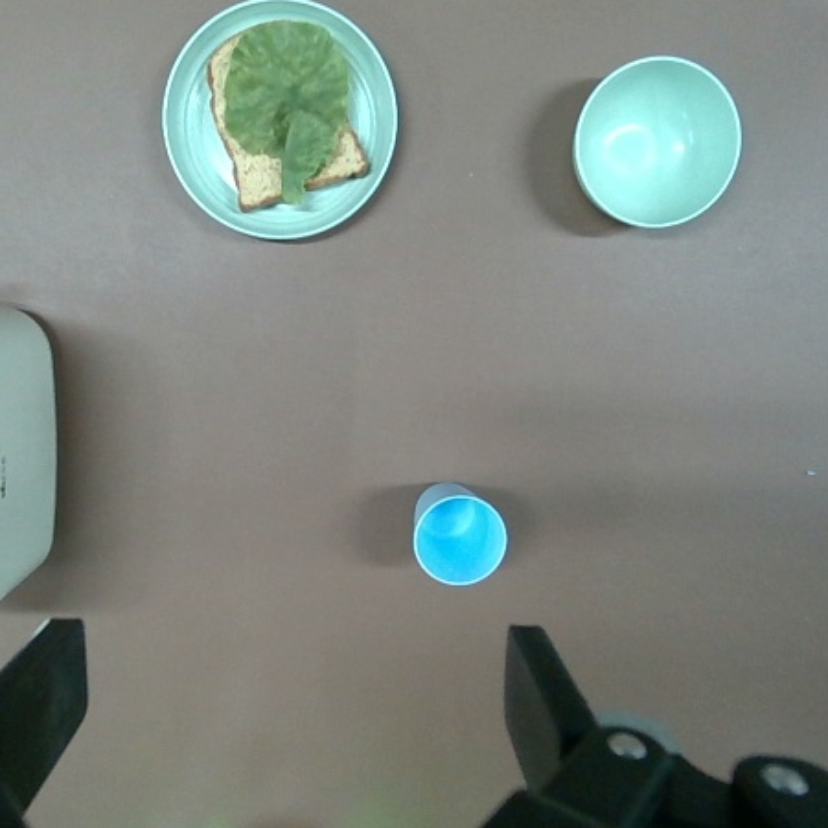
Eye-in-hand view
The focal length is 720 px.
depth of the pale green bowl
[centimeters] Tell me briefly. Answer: About 62 cm from the camera.
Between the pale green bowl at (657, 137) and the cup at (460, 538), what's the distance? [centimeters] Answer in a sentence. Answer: My estimate is 39 cm.
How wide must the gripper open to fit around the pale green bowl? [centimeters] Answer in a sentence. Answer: It's about 13 cm across.
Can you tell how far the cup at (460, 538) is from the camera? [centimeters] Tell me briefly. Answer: Maybe 64 cm.
